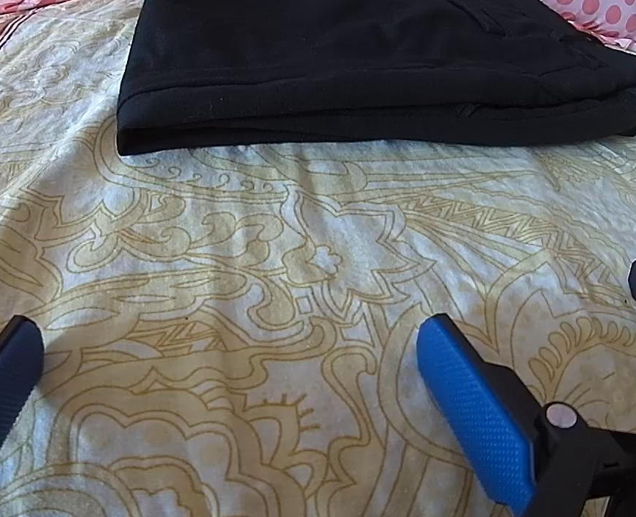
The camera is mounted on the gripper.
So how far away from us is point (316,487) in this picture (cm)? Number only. 9.4
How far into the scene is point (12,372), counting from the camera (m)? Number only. 0.081
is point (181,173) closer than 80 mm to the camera No
